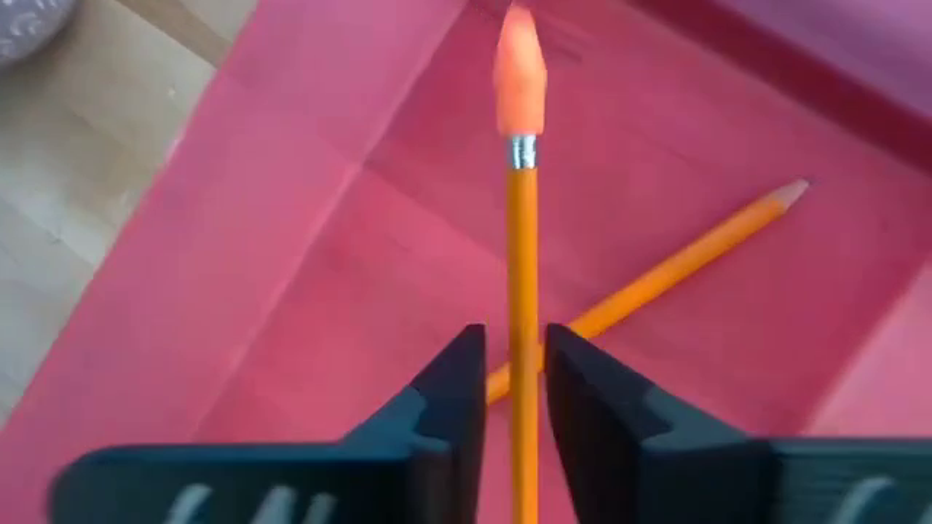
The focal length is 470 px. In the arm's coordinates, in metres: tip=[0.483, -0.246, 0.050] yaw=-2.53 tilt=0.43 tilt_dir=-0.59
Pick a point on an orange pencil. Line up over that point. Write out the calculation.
Orange pencil: pixel (520, 232)
Going straight down, the gripper lands at: (530, 325)
Error right in the picture ≈ 0.001 m
Error up in the picture ≈ 0.024 m
Picture right, in the arm's axes = (cos(yaw), sin(yaw)) = (cos(-2.53), sin(-2.53)) = (-0.819, -0.574)
Picture up, in the arm's axes = (-sin(yaw), cos(yaw)) = (0.574, -0.819)
Move = error right * picture right + error up * picture up = 0.001 * (-0.819, -0.574) + 0.024 * (0.574, -0.819) = (0.013, -0.020) m
Goal = tip + move = (0.483, -0.246) + (0.013, -0.020) = (0.496, -0.266) m
Distance to move = sqrt(0.013^2 + (-0.020)^2) = 0.024 m
Lined up before moving (within 0.02 m)? 0.024 >= 0.02, so no
